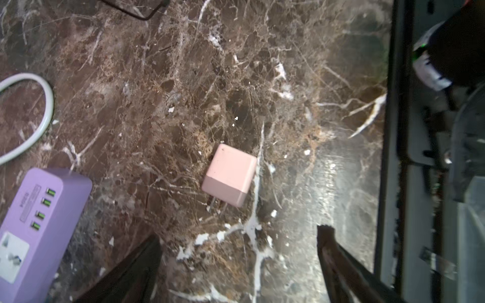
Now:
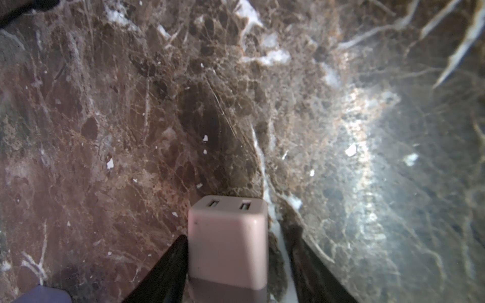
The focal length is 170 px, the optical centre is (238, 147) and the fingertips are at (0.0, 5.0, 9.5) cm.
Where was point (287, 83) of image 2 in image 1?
[288, 109]
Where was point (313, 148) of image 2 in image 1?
[290, 144]
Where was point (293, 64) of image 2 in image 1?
[294, 102]
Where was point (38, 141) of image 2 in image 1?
[127, 77]
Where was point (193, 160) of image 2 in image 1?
[225, 127]
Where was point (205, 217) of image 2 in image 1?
[228, 148]
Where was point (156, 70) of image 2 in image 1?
[223, 74]
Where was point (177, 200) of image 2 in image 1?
[205, 145]
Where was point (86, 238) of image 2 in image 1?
[128, 148]
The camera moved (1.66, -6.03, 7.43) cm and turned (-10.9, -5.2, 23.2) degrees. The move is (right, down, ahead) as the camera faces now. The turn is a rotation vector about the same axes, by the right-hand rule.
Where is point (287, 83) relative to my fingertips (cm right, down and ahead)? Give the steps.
In image 1: (288, 109)
Lens distortion: small
Without the rotation = (288, 109) rotated by (10.9, 5.2, -23.2) degrees = (281, 50)
Shift in y = 50 - 83 = -33 px
Pixels from centre = 50 - 147 = -97 px
Depth = (focal length * move down - pixels from centre * move ahead) / shift = (170 * (-6.03) - (-97) * 7.43) / (-33) = (-1025.1 - (-720.71)) / (-33) = -304.39 / (-33) = 9.2 cm
Right of the camera: about 2.7 cm
Down from the camera: about -3.2 cm
From the fingertips = (right, down, depth) - fingertips = (2.7, -3.2, 9.2) - (0.0, 5.0, 9.5) = (2.7, -8.2, -0.3) cm
Would closing now pinch that exact spot? no
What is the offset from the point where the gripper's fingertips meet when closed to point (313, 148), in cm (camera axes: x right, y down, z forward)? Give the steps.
In image 1: (290, 144)
Lens distortion: small
Without the rotation = (290, 144) rotated by (10.9, 5.2, -23.2) degrees = (297, 86)
Shift in y = 86 - 148 = -62 px
Pixels from centre = 86 - 147 = -61 px
Depth = (focal length * move down - pixels from centre * move ahead) / shift = (170 * (-6.03) - (-61) * 7.43) / (-62) = (-1025.1 - (-453.23)) / (-62) = -571.87 / (-62) = 9.2 cm
Right of the camera = (x - centre x) * depth / focal length = (313 - 238) * 9.2 / 170 = 4.1 cm
Down from the camera = (y - centre y) * depth / focal length = (148 - 147) * 9.2 / 170 = 0.1 cm
From the fingertips = (right, down, depth) - fingertips = (4.1, 0.1, 9.2) - (0.0, 5.0, 9.5) = (4.1, -4.9, -0.3) cm
Would closing now pinch that exact spot? no
